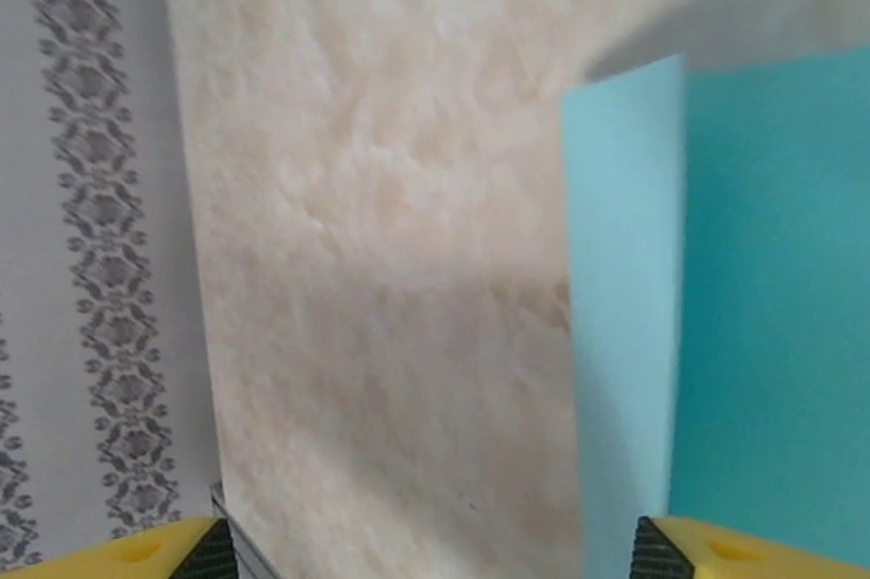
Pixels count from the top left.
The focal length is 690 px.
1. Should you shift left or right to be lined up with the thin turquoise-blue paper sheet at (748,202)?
Right.
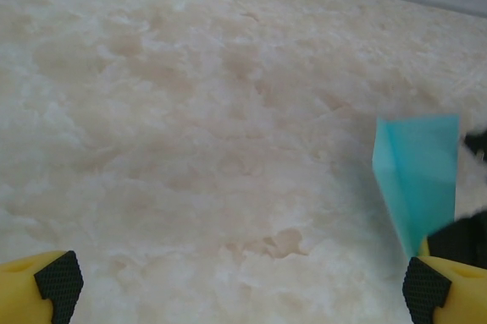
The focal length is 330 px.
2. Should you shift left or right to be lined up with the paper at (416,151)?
Right.
